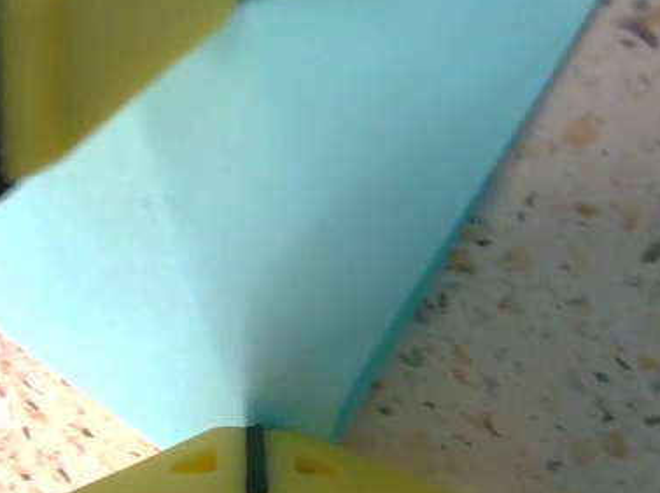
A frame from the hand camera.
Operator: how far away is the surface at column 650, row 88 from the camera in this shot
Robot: 6.9 cm
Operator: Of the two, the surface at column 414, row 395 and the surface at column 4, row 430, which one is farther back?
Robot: The surface at column 4, row 430
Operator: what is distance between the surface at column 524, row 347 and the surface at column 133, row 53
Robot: 5.4 cm
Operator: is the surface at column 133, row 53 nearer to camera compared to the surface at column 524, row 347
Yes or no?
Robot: Yes
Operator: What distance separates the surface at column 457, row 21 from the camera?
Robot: 7.3 cm
